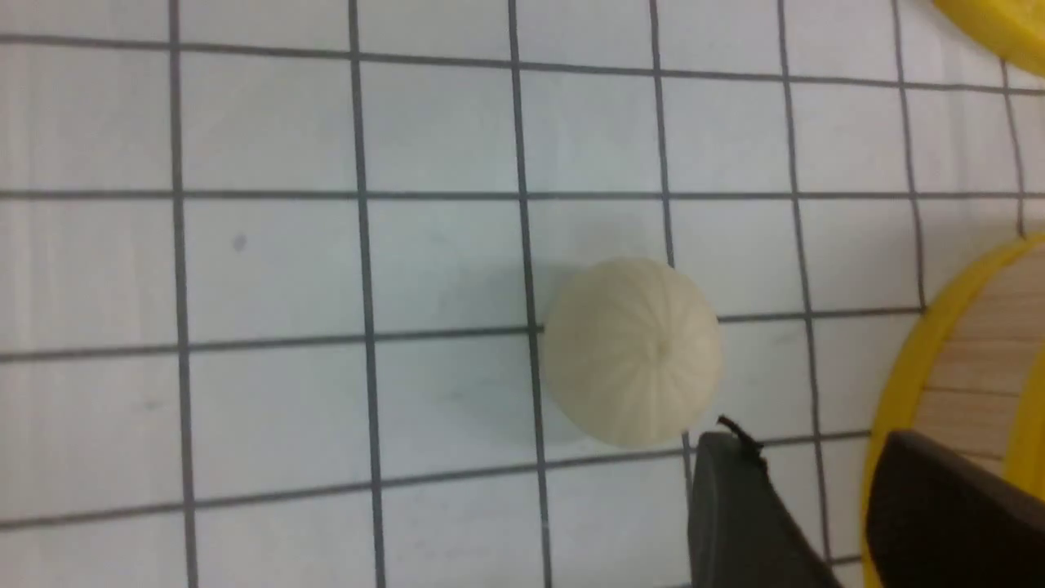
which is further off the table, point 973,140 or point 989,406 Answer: Point 989,406.
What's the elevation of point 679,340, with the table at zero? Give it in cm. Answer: 3.1 cm.
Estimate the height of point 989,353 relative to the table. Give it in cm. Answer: 3.3 cm.
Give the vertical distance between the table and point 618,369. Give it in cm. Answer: 2.8 cm.
